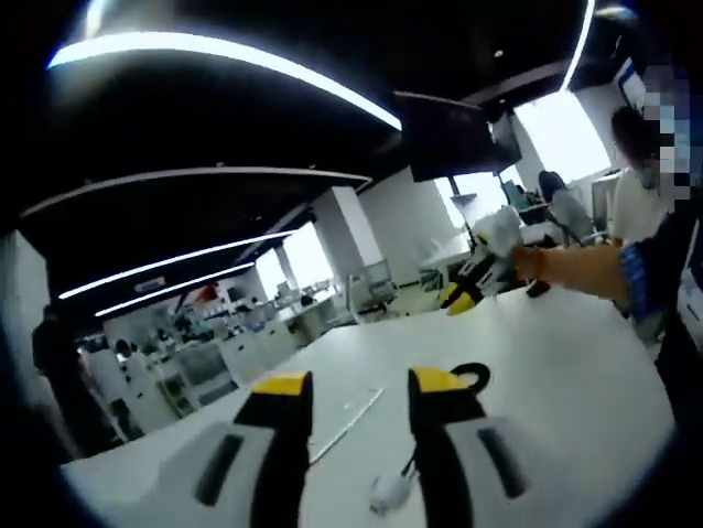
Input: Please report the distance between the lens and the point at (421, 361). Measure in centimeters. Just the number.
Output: 55.2
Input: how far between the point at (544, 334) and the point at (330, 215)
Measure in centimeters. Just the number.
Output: 489.0
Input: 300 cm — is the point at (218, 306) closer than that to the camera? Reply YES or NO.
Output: NO.
